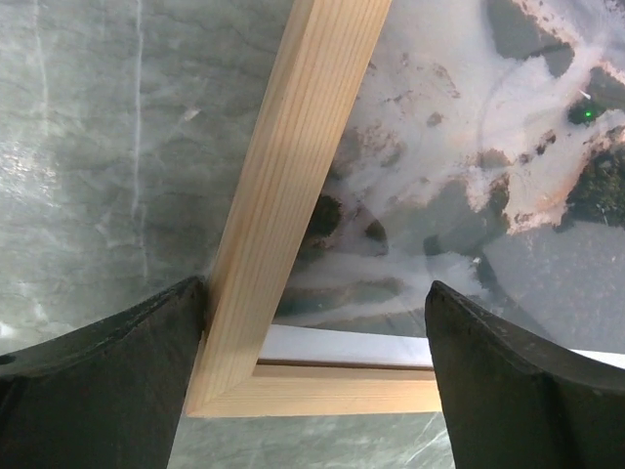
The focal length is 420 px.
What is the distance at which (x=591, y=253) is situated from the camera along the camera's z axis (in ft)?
0.661

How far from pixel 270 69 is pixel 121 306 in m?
0.094

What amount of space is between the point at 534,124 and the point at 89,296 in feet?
0.563

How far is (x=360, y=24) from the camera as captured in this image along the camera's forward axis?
0.115 metres

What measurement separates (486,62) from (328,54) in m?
0.061

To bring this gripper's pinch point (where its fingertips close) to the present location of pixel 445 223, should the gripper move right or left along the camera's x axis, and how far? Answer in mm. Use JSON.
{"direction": "right", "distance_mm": 52}

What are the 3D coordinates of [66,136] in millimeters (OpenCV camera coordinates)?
(-68, -27, 120)

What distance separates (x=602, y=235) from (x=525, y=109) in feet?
0.298

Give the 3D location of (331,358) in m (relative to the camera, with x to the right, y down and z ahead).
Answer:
(0.008, 0.051, 0.174)

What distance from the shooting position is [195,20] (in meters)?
0.117

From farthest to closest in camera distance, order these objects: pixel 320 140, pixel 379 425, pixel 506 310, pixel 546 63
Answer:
pixel 379 425 → pixel 506 310 → pixel 546 63 → pixel 320 140

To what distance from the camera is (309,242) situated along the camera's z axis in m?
0.147

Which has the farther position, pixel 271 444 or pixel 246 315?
pixel 271 444

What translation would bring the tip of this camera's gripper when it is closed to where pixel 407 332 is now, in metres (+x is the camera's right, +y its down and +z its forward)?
(0.041, 0.025, 0.034)

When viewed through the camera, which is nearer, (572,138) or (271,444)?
(572,138)

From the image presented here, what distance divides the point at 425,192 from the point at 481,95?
3.9 centimetres

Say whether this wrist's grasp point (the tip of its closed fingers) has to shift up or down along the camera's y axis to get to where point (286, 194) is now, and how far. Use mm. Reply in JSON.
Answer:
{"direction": "up", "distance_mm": 30}

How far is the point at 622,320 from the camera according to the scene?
9.38 inches

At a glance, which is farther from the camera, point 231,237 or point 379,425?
point 379,425

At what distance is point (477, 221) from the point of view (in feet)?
0.554

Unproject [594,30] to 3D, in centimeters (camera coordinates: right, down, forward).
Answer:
(10.1, -7.3, 14.6)

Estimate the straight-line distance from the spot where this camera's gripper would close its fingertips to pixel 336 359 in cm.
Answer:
4.3

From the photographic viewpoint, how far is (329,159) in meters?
0.128

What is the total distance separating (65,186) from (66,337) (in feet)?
0.172

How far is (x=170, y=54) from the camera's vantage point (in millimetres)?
119

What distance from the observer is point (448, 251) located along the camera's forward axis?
0.560ft

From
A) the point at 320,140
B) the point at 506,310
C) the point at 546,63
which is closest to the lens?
the point at 320,140
